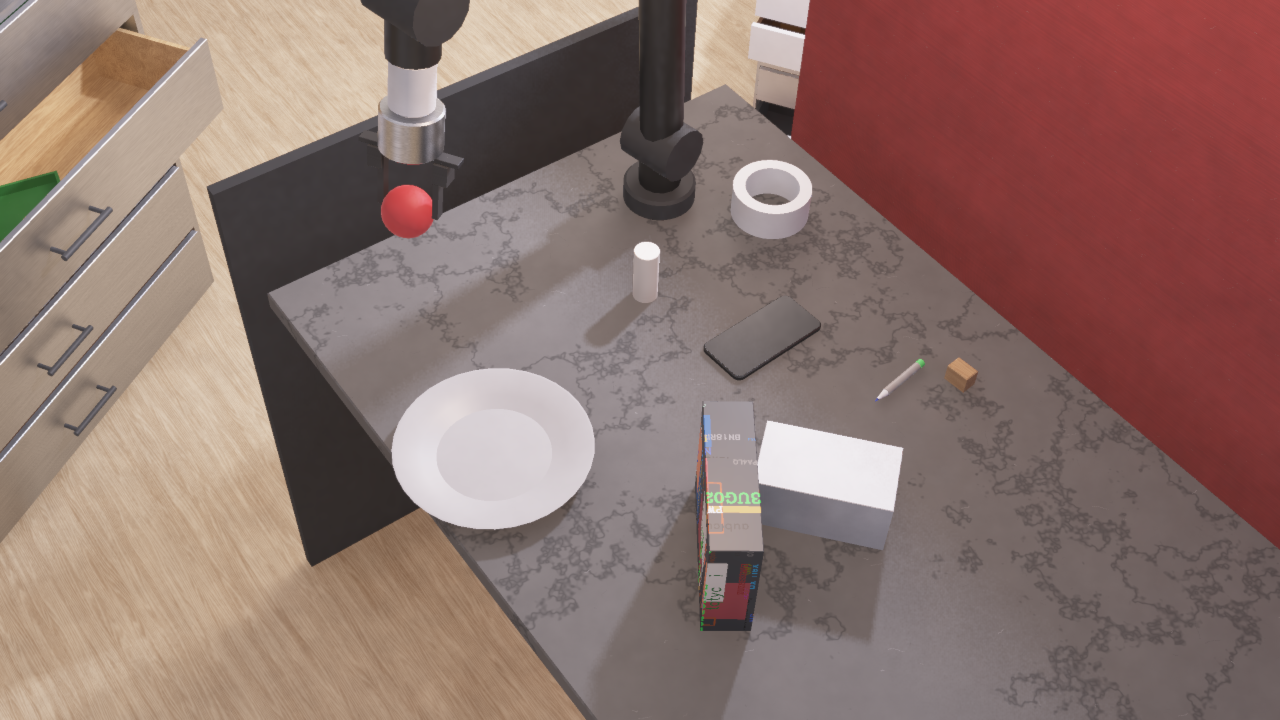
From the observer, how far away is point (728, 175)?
6.873 ft

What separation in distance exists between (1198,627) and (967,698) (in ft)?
0.944

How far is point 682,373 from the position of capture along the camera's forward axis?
1848 mm

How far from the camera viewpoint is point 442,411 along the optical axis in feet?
5.852

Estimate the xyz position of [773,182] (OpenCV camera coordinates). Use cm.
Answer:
(18.9, -25.1, 205.5)

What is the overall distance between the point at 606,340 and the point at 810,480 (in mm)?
371

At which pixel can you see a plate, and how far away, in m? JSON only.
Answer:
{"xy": [493, 448], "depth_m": 1.757}

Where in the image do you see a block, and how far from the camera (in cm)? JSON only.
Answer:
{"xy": [961, 375], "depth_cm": 182.3}

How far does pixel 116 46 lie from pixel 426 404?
3.797ft

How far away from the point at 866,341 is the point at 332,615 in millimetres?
1114

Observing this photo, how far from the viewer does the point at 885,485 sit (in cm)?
164.3

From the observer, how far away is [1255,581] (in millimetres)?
1666

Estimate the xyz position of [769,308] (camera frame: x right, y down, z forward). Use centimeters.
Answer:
(17.1, -6.8, 191.4)

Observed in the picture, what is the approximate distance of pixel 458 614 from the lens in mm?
2495

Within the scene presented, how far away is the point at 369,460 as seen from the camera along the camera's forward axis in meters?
2.452

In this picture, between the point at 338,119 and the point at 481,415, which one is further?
the point at 338,119

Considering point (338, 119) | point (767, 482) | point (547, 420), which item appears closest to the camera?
point (767, 482)

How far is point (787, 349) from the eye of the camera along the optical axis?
187.2 cm
